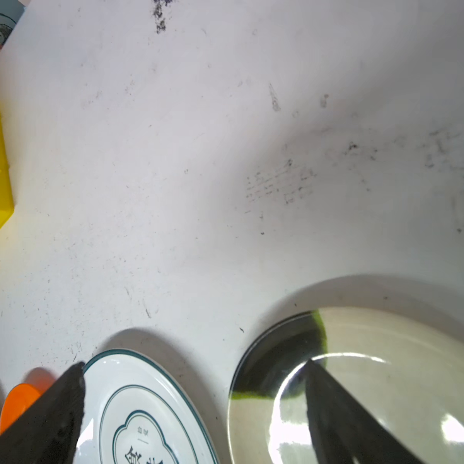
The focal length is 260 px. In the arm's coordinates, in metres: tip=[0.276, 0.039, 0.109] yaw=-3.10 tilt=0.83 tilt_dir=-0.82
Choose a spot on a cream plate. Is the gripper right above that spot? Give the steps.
Cream plate: at (453, 408)
Going straight down, the gripper lands at: (267, 331)
Offset right in the picture ~ 0.083 m
Offset up in the picture ~ -0.026 m
Picture right, in the arm's axes = (cos(yaw), sin(yaw)) = (cos(-3.10), sin(-3.10)) = (-0.999, -0.042)
Picture up, in the arm's axes = (-sin(yaw), cos(yaw)) = (0.042, -0.999)
Move = offset right * picture right + offset up * picture up = 0.083 * (-0.999, -0.042) + (-0.026) * (0.042, -0.999) = (-0.084, 0.022) m
Goal = tip + move = (0.276, 0.039) + (-0.084, 0.022) = (0.192, 0.061) m
Distance to move = sqrt((-0.084)**2 + 0.022**2) = 0.087 m
Lined up (within 0.02 m)? 0.087 >= 0.02, so no
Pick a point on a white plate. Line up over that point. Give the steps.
White plate: at (141, 426)
Going straight down, the gripper lands at: (267, 331)
Offset right in the picture ~ -0.118 m
Offset up in the picture ~ -0.091 m
Picture right, in the arm's axes = (cos(yaw), sin(yaw)) = (cos(-3.10), sin(-3.10)) = (-0.999, -0.042)
Picture up, in the arm's axes = (-sin(yaw), cos(yaw)) = (0.042, -0.999)
Move = offset right * picture right + offset up * picture up = -0.118 * (-0.999, -0.042) + (-0.091) * (0.042, -0.999) = (0.114, 0.096) m
Goal = tip + move = (0.276, 0.039) + (0.114, 0.096) = (0.390, 0.135) m
Distance to move = sqrt(0.114**2 + 0.096**2) = 0.149 m
Lined up before moving (within 0.02 m)? 0.149 >= 0.02, so no
